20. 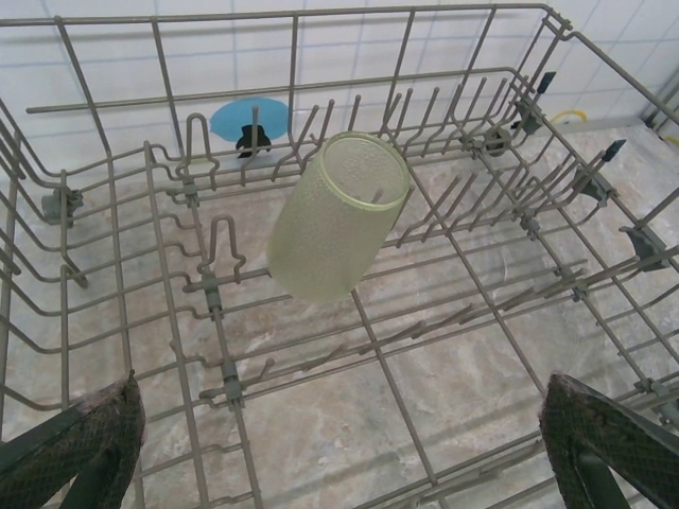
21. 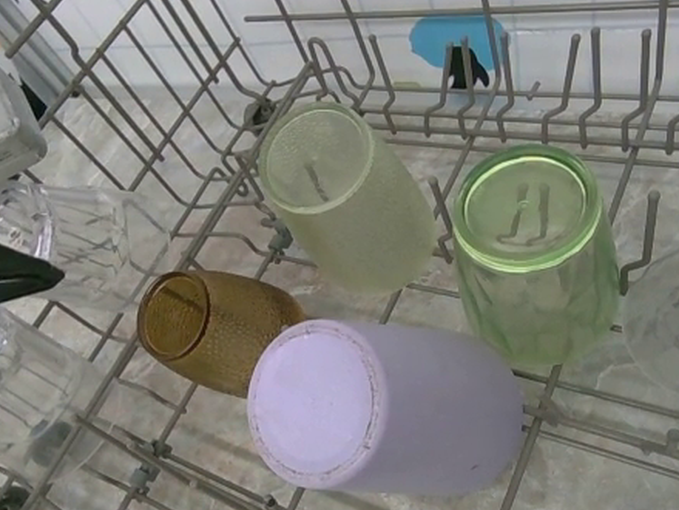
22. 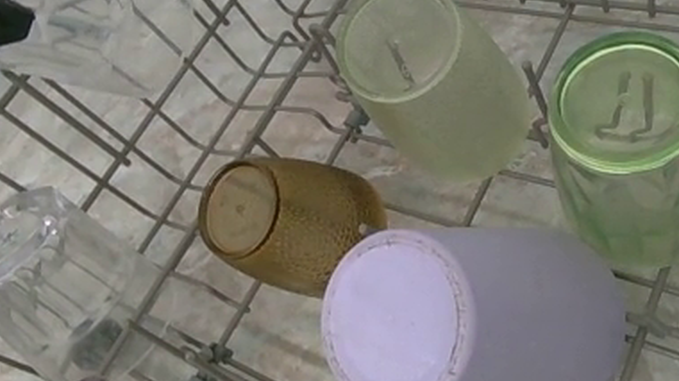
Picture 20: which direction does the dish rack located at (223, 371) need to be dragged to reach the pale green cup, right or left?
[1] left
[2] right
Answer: 2
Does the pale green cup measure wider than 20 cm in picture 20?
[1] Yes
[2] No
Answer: 2
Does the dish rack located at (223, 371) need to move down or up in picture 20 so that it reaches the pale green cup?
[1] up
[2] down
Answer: 1
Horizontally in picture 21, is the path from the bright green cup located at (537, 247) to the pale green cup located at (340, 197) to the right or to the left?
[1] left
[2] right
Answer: 1
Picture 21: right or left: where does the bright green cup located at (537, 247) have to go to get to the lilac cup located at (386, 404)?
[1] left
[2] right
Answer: 1
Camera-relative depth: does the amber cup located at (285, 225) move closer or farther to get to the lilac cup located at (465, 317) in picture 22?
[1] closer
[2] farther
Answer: 1
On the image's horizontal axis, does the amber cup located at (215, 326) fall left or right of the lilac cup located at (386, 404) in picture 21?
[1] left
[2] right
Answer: 1
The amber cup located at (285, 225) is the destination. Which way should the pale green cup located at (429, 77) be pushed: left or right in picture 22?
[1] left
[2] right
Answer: 1
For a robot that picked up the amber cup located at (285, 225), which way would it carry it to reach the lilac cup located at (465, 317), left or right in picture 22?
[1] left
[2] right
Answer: 2
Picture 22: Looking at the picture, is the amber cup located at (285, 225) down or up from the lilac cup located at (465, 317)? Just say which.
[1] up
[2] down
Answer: 1
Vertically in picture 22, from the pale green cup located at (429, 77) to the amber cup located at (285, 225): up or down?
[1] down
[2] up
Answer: 1
